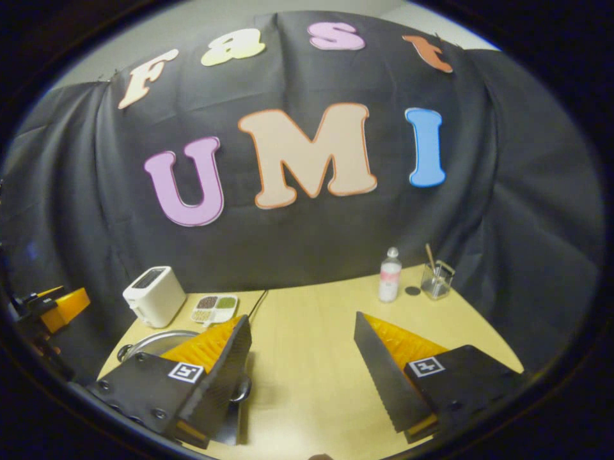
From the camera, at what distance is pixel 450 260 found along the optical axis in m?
0.738

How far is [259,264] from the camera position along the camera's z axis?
660mm

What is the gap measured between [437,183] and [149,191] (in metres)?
0.962

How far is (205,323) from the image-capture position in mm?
509

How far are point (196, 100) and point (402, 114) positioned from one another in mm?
636

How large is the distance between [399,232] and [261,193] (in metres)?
0.483

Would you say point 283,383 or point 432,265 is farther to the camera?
point 432,265

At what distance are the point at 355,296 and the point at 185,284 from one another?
598 millimetres

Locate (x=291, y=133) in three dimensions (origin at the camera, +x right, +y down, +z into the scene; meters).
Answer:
(-0.041, -0.307, 0.513)

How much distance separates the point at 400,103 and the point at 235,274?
0.871 m

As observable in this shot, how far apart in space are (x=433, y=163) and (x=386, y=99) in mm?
293

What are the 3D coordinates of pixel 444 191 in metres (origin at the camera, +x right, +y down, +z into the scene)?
(0.514, -0.166, 0.629)

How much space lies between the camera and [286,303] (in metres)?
0.622

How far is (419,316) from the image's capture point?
47.5cm

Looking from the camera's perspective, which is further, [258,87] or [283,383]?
[258,87]

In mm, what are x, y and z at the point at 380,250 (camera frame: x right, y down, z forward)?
(259, 82, 689)

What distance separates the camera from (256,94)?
45.7 cm

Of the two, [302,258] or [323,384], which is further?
[302,258]

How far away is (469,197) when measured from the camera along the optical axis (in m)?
0.647

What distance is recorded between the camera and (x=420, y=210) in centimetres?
64.9

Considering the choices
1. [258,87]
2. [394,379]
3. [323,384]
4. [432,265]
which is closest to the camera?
[394,379]

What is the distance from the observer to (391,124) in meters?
0.532

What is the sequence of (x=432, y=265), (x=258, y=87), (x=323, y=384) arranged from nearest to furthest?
(x=323, y=384) → (x=258, y=87) → (x=432, y=265)
